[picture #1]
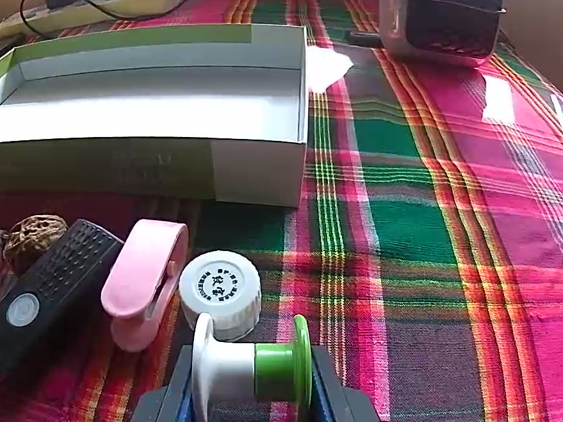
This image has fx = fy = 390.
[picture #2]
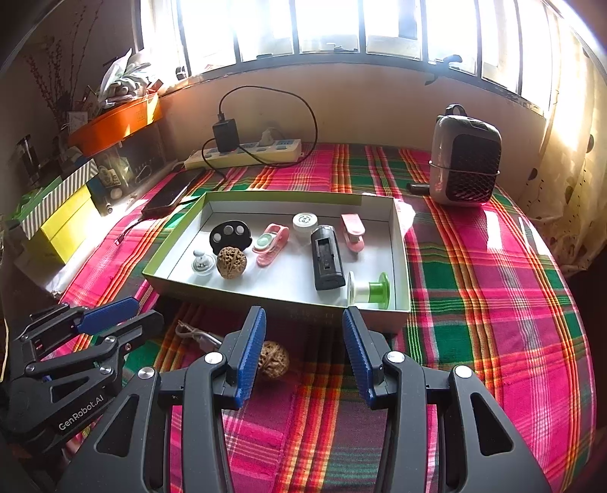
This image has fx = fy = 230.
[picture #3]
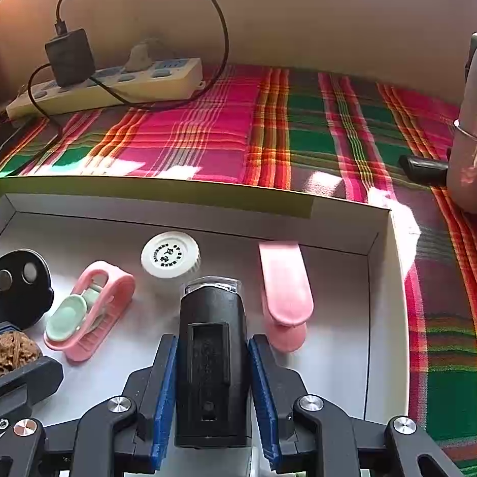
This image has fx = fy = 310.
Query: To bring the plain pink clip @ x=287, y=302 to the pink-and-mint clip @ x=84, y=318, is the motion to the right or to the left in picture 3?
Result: left
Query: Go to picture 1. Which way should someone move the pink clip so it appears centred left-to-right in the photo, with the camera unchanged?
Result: right
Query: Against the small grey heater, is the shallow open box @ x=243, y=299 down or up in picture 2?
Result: down
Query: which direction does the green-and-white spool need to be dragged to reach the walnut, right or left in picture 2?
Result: left
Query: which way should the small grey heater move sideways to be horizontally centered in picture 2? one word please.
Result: left
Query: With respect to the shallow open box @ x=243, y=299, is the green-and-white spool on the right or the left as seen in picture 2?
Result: right
